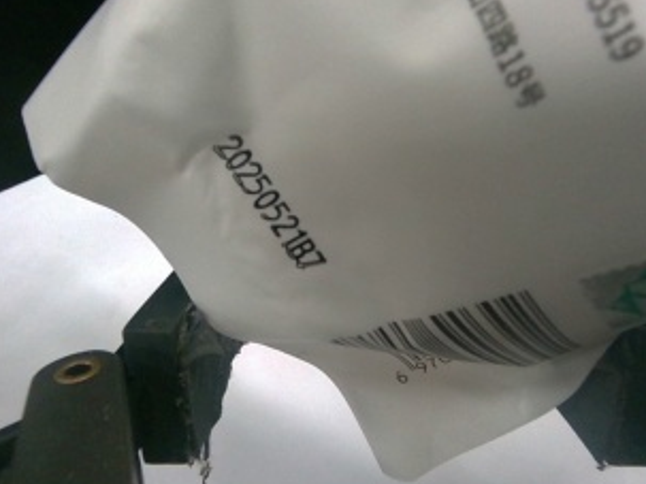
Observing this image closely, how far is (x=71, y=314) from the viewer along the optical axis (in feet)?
0.720

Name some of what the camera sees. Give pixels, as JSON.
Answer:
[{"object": "pouch", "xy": [423, 152]}]

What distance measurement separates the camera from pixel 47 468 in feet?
0.172

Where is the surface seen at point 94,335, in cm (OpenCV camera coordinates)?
(-9.9, 4.1, 20.5)

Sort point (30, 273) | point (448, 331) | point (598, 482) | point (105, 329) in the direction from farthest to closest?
1. point (30, 273)
2. point (105, 329)
3. point (598, 482)
4. point (448, 331)

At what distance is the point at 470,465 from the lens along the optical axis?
5.12 inches

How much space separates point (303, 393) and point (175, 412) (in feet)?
0.300

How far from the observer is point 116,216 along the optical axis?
0.292 m

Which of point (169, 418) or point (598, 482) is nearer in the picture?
point (169, 418)

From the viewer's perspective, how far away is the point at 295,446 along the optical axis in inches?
5.71

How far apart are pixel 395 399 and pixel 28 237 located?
28.8 centimetres

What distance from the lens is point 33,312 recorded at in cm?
22.7

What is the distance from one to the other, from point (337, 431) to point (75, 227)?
225 mm

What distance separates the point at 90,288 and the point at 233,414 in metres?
0.118

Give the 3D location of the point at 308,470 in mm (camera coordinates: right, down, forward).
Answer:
(-4, 68, 138)

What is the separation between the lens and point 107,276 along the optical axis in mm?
240

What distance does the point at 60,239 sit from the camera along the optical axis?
281mm

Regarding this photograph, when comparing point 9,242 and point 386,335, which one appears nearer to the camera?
point 386,335
